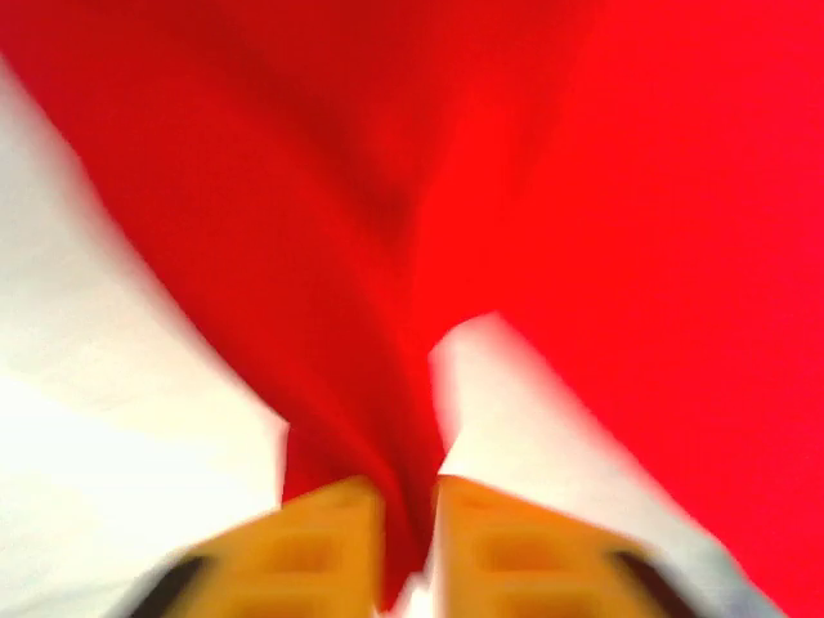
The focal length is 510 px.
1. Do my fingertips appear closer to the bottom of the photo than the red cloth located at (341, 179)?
Yes.
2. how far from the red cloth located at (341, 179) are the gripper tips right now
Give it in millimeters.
101 mm.
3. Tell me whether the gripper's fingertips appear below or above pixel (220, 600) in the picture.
Above.
